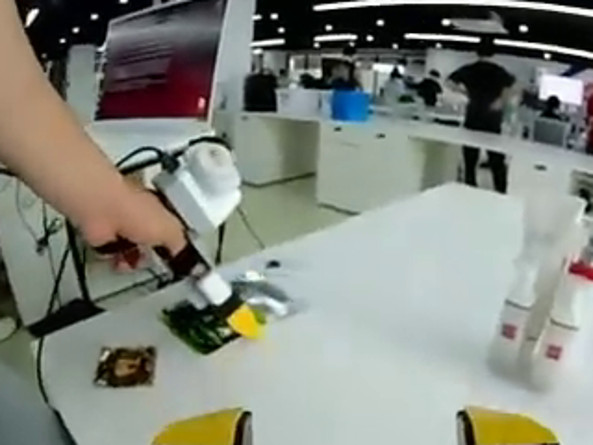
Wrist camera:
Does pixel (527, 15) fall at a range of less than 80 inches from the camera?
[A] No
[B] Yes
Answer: A
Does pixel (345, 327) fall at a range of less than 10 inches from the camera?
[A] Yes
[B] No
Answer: B
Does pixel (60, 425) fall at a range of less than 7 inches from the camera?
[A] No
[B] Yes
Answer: A
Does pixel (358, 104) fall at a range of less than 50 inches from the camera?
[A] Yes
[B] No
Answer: B
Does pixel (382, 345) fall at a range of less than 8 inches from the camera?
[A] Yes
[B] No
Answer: B
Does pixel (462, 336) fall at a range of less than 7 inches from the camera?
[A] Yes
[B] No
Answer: B
